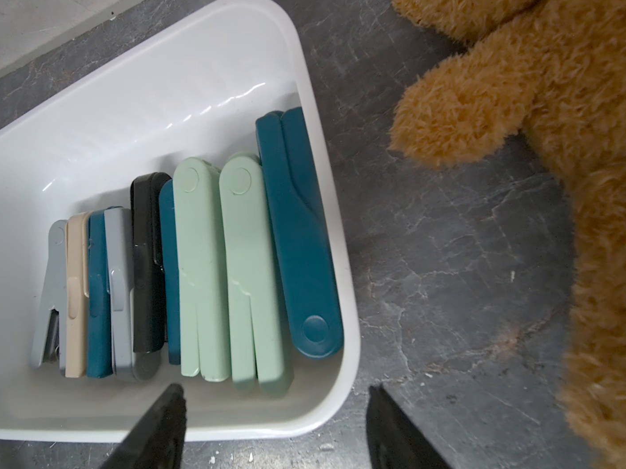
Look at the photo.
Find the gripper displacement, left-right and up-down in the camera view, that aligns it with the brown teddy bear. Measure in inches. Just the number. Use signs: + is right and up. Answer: (+5.1, +3.5)
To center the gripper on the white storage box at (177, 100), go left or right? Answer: left
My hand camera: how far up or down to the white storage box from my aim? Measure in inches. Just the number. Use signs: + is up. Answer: +2.6
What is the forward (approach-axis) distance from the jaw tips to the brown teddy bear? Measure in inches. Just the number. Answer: 3.1
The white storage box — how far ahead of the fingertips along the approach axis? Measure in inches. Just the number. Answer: 8.1
